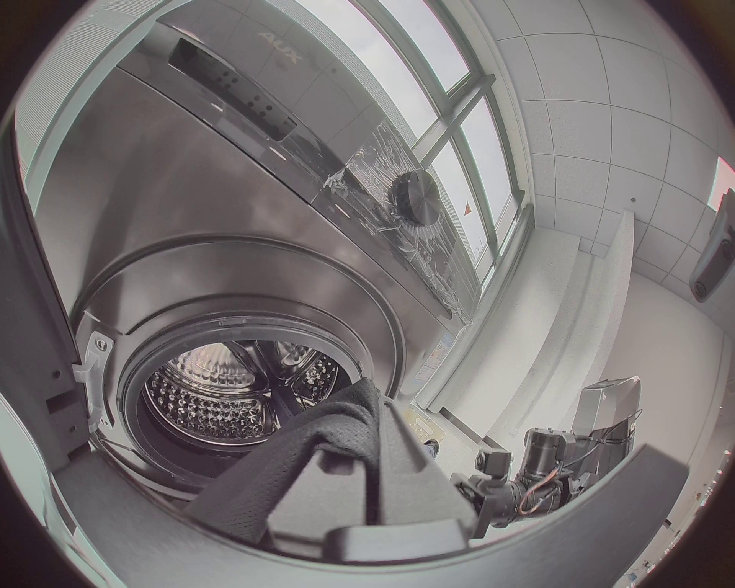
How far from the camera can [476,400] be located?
185.5cm

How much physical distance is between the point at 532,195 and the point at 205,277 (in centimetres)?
297.8

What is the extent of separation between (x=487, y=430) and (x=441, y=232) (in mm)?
2440

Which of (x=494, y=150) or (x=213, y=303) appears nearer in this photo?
(x=213, y=303)

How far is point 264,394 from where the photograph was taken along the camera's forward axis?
20.35 inches

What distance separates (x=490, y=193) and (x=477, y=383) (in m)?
1.997

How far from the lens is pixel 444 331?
343 millimetres

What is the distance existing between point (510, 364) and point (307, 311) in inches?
95.05

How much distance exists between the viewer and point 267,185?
0.122 meters

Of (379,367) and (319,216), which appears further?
(379,367)

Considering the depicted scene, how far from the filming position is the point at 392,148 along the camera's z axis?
16.3 centimetres

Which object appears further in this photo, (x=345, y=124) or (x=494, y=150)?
(x=494, y=150)

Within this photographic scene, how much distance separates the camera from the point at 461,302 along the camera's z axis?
1.065ft

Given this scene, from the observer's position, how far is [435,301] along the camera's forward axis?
0.285m

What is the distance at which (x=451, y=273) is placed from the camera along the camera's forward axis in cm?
27.8

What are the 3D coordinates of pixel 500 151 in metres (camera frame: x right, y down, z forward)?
(1.308, -1.387, 1.441)

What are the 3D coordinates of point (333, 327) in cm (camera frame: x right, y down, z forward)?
(-3.6, 3.7, 21.4)
